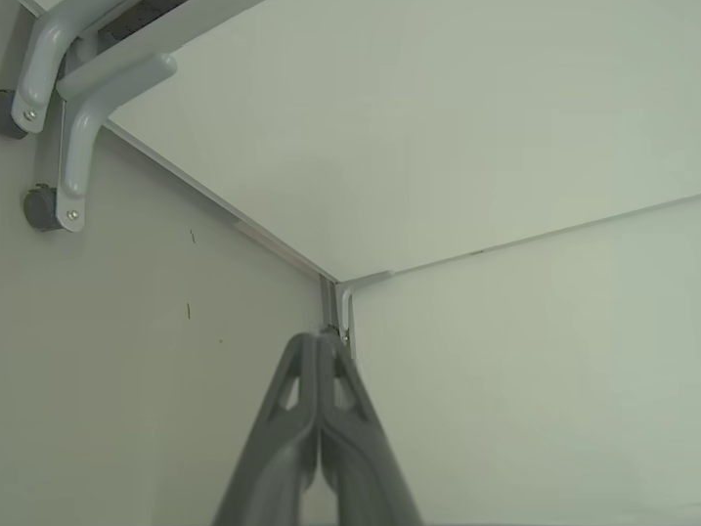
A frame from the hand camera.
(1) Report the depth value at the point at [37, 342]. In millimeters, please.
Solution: Along the camera's viewing axis, the point at [37, 342] is 479 millimeters out.
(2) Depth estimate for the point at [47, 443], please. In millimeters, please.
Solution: Seen from the camera, the point at [47, 443] lies at a depth of 462 millimeters.
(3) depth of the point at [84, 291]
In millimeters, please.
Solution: The camera sees the point at [84, 291] at a depth of 551 millimeters.
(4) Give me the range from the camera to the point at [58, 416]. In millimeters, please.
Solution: The depth of the point at [58, 416] is 481 millimeters.
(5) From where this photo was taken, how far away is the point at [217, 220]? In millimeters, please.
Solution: The point at [217, 220] sits 863 millimeters from the camera.
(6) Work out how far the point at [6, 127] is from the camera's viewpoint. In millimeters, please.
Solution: The depth at the point at [6, 127] is 486 millimeters.
